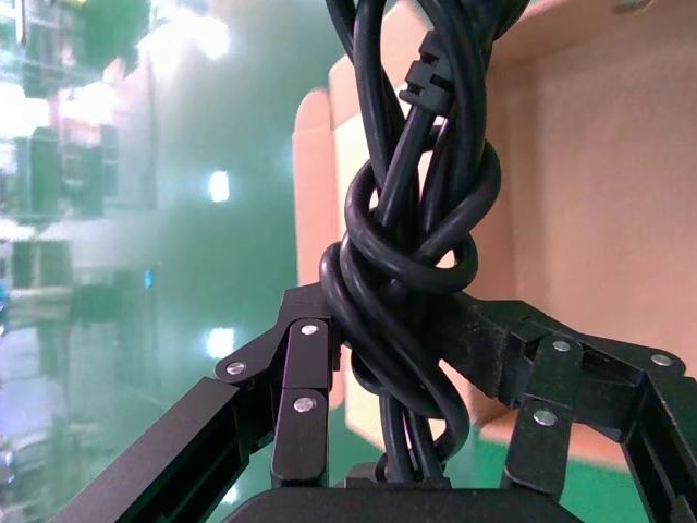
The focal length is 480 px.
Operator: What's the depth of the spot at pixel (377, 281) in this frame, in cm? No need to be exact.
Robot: around 13 centimeters
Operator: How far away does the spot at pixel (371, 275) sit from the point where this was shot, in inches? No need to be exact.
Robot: around 5 inches
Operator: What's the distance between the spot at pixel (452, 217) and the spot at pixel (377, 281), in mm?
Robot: around 27 millimeters
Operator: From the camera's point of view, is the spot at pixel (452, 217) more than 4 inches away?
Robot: yes
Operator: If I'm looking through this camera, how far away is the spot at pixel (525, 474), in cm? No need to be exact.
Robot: around 8 centimeters
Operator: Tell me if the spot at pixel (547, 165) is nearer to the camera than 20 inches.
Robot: yes
